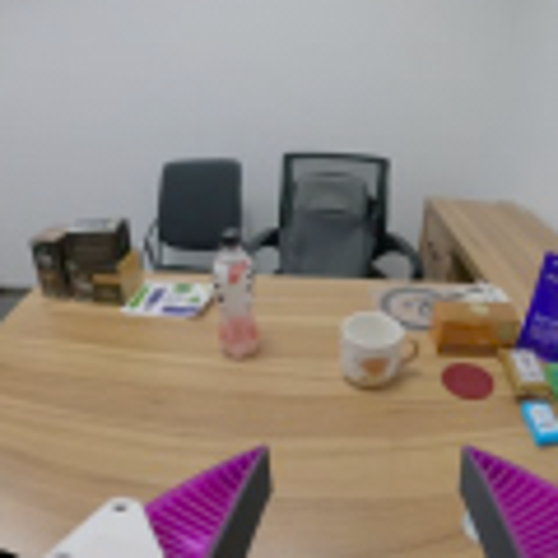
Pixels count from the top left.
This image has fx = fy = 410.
Input: How far from the point at column 527, row 285 is the point at column 458, row 504? (in metres)
Output: 0.69
Input: What's the range from the camera to the point at column 397, row 95? (in metres)
Output: 1.70
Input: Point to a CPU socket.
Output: not in frame
Input: Find the distance between the brown carton located at column 81, row 258 and the camera. (in metres)
Output: 0.80
